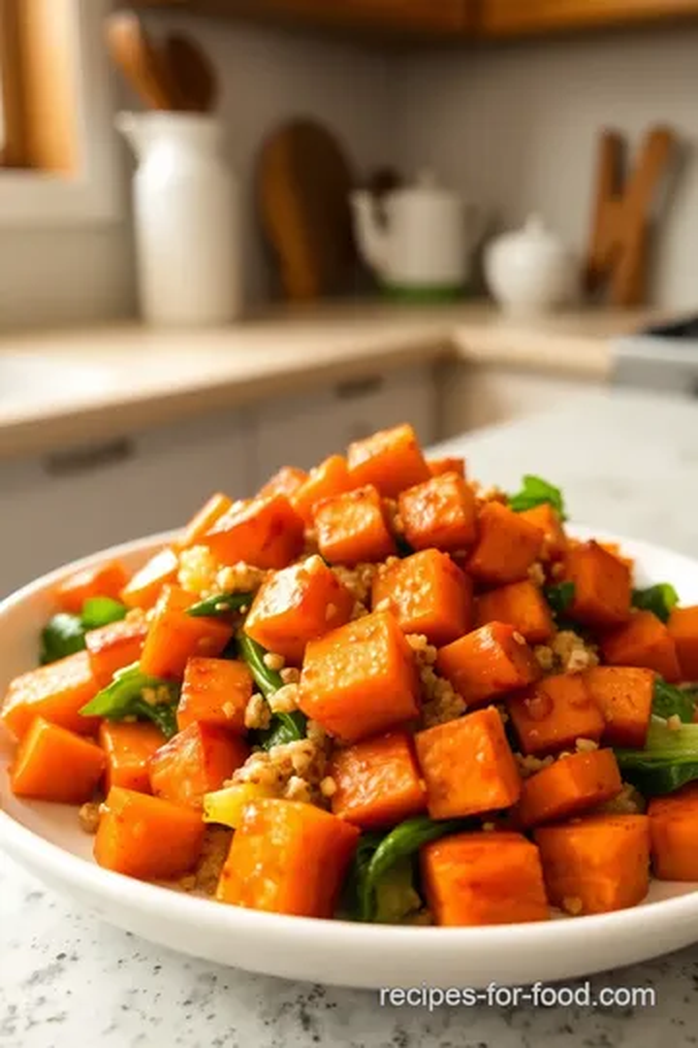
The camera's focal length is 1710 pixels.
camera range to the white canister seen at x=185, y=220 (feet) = 6.4
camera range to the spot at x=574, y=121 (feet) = 7.7
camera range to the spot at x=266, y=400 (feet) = 5.6
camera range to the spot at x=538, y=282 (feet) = 7.1
